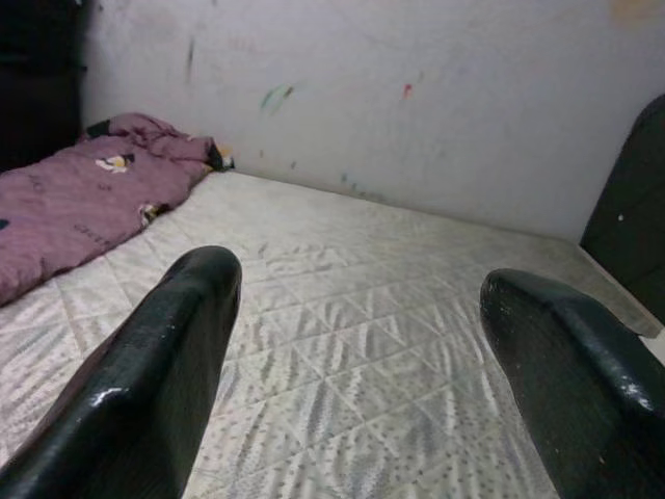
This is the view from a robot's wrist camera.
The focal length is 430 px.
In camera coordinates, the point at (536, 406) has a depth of 7.9 centimeters.
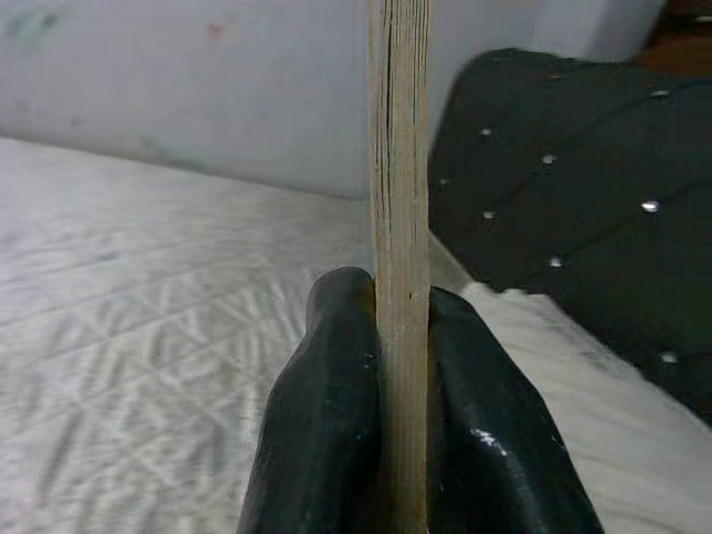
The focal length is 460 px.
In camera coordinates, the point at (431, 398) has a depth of 7.0 centimeters.
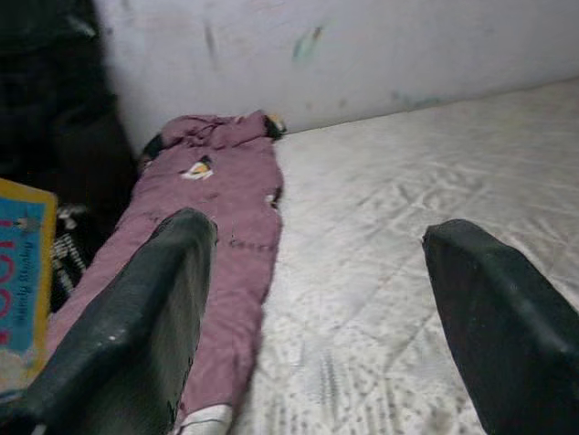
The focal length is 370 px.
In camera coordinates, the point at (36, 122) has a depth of 92.4 centimeters.
